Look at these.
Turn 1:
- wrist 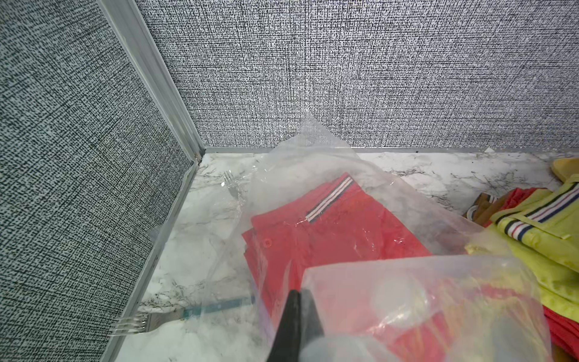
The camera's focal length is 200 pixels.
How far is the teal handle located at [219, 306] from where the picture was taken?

Estimated at 33.0 centimetres.

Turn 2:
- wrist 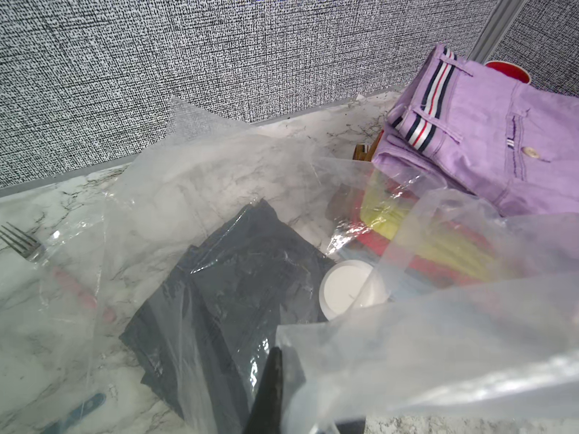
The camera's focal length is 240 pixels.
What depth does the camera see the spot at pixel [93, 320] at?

Looks like 28.2 centimetres.

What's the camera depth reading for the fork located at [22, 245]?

Roughly 32.0 centimetres from the viewpoint.

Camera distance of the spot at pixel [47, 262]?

That's 31.2 centimetres.

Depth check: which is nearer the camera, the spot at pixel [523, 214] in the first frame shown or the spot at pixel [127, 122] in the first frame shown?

The spot at pixel [523, 214] in the first frame shown is closer.

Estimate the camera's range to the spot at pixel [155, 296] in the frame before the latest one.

34.1 centimetres or so.

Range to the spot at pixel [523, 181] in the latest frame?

Around 23.3 centimetres.

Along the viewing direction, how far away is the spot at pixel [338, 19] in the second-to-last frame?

37.5 centimetres.

